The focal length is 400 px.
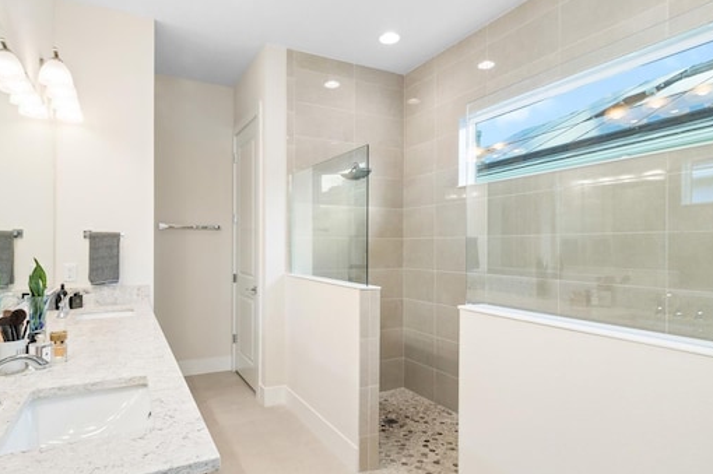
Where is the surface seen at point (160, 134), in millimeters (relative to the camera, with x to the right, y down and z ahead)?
(-1840, -945, 3722)

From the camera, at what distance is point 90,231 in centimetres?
253

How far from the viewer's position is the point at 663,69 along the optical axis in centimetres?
132

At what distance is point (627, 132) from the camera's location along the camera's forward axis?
56.6 inches

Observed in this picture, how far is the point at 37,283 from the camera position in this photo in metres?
1.59

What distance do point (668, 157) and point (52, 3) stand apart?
3.30m

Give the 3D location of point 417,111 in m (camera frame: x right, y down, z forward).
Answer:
(0.51, -1.08, 3.61)

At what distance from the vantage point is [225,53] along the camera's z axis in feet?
11.0

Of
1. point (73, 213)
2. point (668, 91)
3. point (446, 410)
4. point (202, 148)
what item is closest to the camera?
point (668, 91)

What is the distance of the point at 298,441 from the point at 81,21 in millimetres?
3082

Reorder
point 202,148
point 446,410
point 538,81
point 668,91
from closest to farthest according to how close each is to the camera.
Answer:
point 668,91, point 538,81, point 446,410, point 202,148

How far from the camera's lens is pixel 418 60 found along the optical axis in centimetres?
353

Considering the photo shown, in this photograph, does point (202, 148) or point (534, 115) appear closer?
point (534, 115)

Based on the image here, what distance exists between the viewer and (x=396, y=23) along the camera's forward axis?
295 centimetres

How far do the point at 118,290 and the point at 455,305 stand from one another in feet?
7.92

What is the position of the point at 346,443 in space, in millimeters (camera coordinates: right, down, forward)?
(-67, 1238, 2348)

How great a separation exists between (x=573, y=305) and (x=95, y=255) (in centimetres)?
261

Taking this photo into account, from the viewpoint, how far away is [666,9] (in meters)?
2.06

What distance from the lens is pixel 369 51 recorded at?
3.34m

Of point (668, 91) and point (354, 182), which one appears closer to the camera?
point (668, 91)

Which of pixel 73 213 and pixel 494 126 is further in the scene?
pixel 73 213

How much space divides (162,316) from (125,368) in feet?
8.73

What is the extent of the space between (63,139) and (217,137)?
1.60m
